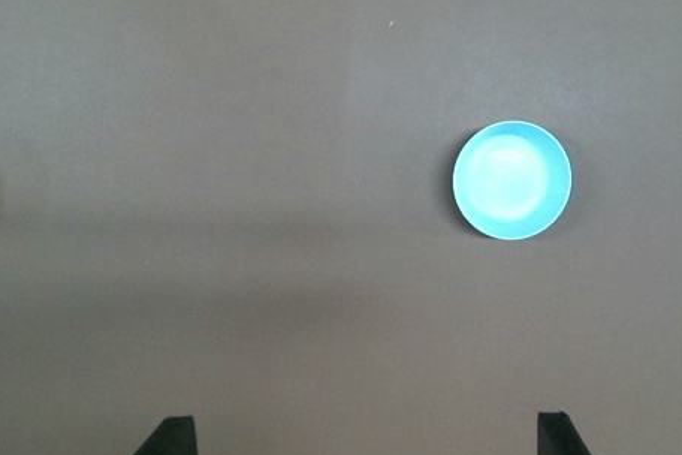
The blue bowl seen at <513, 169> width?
~12 cm
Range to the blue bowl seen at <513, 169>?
~62 cm
